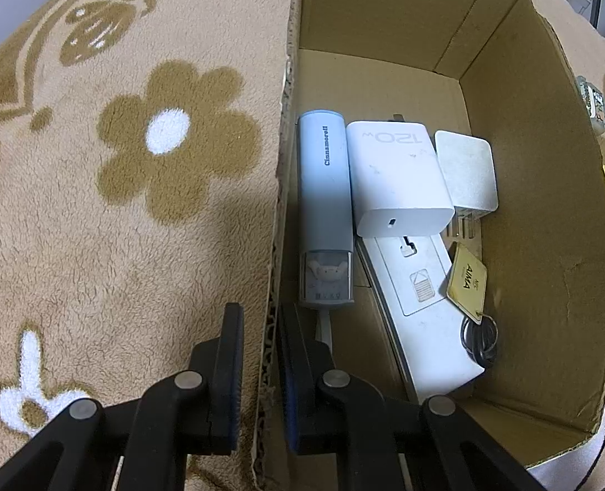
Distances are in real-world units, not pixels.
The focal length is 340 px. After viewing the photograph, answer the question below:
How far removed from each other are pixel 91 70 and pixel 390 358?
0.304m

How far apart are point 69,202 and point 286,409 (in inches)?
7.73

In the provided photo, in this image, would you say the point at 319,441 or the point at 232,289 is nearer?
the point at 319,441

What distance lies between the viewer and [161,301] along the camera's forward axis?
0.593 feet

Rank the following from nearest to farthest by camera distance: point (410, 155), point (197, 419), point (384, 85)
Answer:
point (197, 419), point (410, 155), point (384, 85)

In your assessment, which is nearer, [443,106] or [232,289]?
[232,289]

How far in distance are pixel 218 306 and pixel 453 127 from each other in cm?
20.0

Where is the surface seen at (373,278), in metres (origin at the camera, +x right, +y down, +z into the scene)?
(0.039, 0.018, 0.187)

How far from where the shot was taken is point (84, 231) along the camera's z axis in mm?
184

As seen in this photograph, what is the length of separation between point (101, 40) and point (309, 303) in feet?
0.923

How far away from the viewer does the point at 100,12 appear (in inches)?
9.37

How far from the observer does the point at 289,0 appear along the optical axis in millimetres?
239

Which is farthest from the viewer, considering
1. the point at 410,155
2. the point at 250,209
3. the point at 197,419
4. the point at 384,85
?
the point at 384,85

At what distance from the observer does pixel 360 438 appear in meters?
0.063

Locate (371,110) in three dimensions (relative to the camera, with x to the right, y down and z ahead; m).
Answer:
(0.049, -0.090, 0.216)

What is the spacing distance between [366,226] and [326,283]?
0.122 feet

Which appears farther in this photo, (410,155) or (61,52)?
(61,52)

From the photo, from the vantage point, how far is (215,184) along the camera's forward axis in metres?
0.198

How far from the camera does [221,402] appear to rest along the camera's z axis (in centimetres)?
7.5

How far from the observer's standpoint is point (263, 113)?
21.1cm

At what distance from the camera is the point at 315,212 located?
6.91 inches

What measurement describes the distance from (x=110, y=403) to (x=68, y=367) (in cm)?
3.6

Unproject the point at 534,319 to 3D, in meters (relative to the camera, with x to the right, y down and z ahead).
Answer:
(0.127, 0.041, 0.153)
